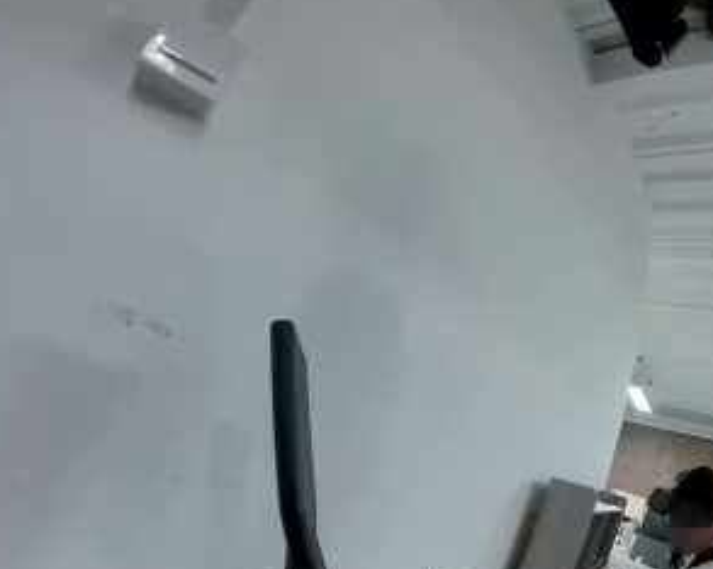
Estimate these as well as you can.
Prompt: Is distance camera to the spot at (52, 402) smaller than 50 centimetres? (yes/no)
Response: Yes

Prompt: Is distance camera to the spot at (570, 431) smaller than 52 centimetres? (yes/no)
Response: No

Prompt: Is distance camera to the spot at (427, 506) smaller than 100 centimetres? (yes/no)
Response: Yes

Prompt: Is distance camera to the spot at (215, 443) smaller than 90 centimetres? (yes/no)
Response: Yes

